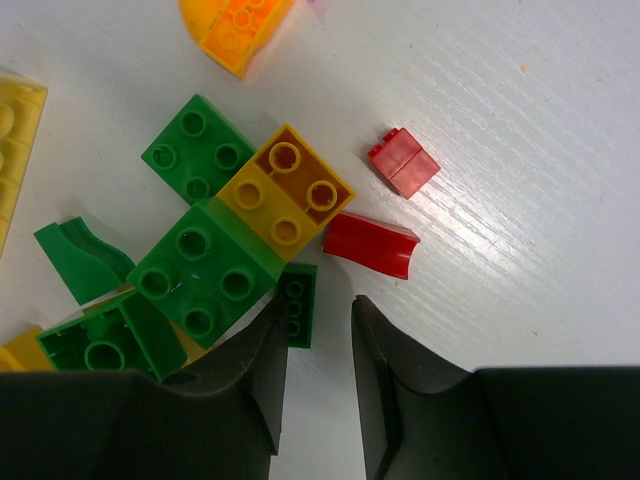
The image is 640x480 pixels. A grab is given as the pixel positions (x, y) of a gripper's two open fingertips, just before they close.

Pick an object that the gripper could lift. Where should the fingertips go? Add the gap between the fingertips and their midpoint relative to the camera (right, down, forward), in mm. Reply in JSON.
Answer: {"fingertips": [[388, 93], [406, 229]], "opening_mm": 50, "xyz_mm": [27, -29, 144]}

